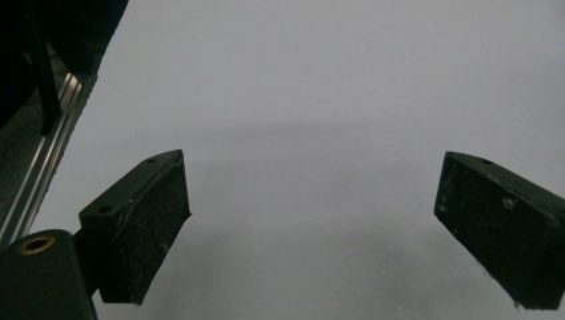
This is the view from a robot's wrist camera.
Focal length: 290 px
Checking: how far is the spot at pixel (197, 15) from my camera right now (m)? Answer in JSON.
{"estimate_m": 0.247}
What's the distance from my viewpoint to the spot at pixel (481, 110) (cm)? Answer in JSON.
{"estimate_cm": 17.5}
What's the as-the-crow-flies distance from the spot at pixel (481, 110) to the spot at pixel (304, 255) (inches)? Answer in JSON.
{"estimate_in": 5.5}
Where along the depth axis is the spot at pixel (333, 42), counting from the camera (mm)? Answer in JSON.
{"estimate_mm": 219}
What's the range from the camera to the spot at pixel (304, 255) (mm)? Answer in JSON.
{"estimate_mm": 132}
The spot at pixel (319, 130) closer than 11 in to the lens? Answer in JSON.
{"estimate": true}
